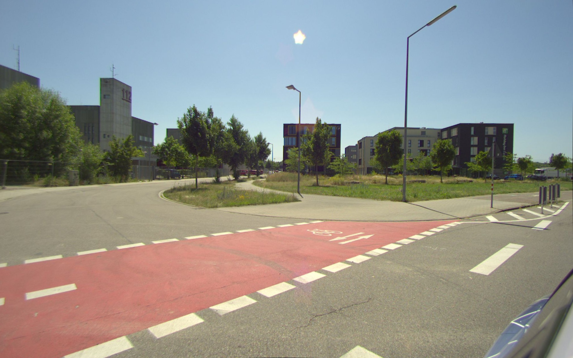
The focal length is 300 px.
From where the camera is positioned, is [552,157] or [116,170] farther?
[552,157]

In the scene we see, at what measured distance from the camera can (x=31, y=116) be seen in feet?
86.2

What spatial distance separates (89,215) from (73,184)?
64.1 feet

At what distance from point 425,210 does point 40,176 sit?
30.6 metres

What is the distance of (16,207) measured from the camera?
39.6 feet

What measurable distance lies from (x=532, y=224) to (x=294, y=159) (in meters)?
63.7

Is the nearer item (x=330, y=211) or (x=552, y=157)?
(x=330, y=211)

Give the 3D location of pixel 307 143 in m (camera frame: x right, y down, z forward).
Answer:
(2.62, -3.21, 30.91)

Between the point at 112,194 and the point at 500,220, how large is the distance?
1984 centimetres

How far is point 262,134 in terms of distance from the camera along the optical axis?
6531cm

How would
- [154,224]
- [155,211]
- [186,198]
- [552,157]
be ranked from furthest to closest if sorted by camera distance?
[552,157] > [186,198] > [155,211] > [154,224]

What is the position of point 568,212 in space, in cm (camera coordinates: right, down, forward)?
(1190, 147, 1236)

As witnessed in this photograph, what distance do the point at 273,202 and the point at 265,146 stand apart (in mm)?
50685

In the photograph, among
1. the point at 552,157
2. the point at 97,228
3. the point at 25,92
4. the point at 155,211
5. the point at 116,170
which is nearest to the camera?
the point at 97,228

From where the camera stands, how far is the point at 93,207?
11899 mm

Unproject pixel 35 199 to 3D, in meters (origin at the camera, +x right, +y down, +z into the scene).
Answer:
(-12.76, 1.17, 15.31)

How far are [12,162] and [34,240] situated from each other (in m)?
25.1

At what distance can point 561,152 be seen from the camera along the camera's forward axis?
6040 centimetres

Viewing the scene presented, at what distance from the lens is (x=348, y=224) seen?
8.90m

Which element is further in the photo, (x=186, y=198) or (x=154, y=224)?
(x=186, y=198)

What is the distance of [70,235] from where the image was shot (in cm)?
704

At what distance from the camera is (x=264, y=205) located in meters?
13.6

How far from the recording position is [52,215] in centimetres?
1015
